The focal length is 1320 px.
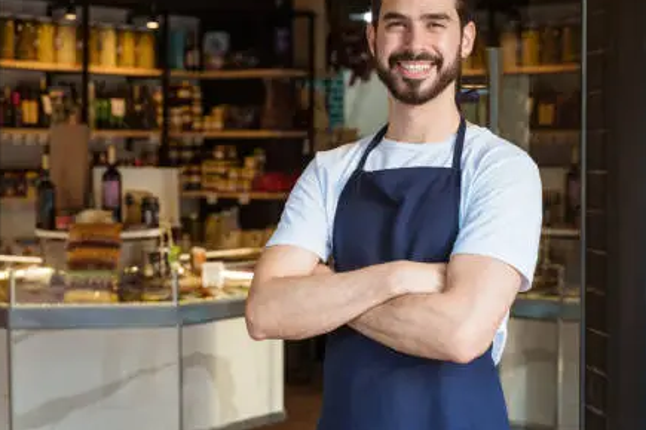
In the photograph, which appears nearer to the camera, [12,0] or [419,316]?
[419,316]

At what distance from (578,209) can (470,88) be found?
450mm

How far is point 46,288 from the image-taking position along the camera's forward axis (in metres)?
5.09

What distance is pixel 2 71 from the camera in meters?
8.58

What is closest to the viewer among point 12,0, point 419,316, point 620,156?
point 419,316

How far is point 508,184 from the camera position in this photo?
2314mm

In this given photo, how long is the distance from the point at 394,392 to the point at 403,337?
0.41 feet

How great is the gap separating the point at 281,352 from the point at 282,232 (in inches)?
127

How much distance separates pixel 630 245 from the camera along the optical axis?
3142 millimetres

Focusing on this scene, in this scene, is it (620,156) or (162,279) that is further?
(162,279)

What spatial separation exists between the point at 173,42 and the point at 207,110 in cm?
69

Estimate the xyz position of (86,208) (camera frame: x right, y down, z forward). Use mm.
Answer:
(-1084, -31, 6047)

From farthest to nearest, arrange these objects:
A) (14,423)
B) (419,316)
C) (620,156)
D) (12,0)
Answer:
1. (12,0)
2. (14,423)
3. (620,156)
4. (419,316)

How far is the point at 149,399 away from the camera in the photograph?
5.17 meters

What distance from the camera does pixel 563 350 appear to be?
3452 mm

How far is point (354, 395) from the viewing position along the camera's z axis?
2.37 metres

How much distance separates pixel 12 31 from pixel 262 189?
7.05 feet

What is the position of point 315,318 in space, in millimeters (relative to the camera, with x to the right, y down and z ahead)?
(-13, 181, 2323)

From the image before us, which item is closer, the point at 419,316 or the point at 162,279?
the point at 419,316

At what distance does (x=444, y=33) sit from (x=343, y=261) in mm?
456

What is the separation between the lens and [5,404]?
16.8ft

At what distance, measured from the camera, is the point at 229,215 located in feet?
31.1

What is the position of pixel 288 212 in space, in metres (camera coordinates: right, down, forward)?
(-0.06, 0.00, 2.51)
